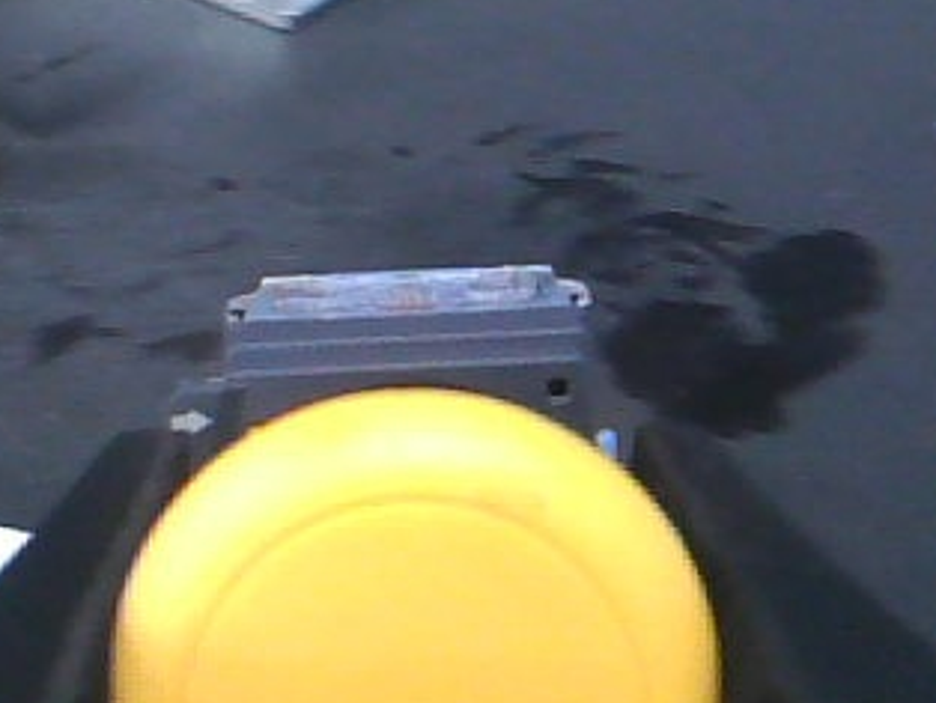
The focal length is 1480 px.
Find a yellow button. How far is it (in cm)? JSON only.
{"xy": [418, 650], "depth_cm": 8.6}
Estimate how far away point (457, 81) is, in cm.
52.9
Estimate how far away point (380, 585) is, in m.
0.09
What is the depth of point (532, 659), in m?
0.09
